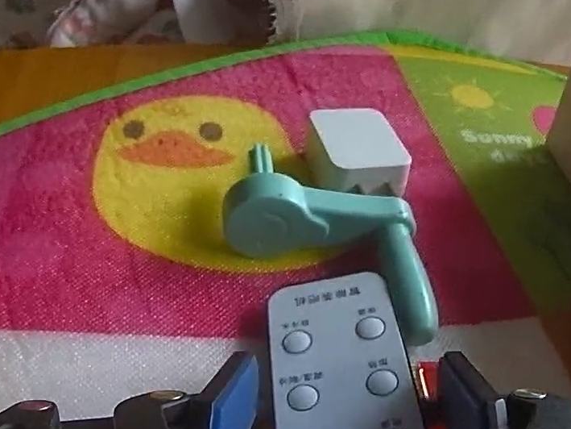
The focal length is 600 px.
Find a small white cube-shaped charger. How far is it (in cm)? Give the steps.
Position in the image: (359, 159)
Endpoints: (305, 146), (409, 154)
Size in pixels = √((409 - 305)² + (154 - 146)²) = 104 px
True size ≈ 4.2 cm
Distance = focal length × true size / size in pixels = 600 × 4.2 / 104 = 24.2 cm
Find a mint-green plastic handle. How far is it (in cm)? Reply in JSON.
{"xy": [319, 219], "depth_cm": 20.0}
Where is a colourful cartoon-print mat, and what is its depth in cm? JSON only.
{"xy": [21, 239], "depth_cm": 18.9}
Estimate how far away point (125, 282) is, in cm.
18.5
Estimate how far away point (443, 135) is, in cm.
29.3
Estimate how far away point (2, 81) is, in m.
0.290
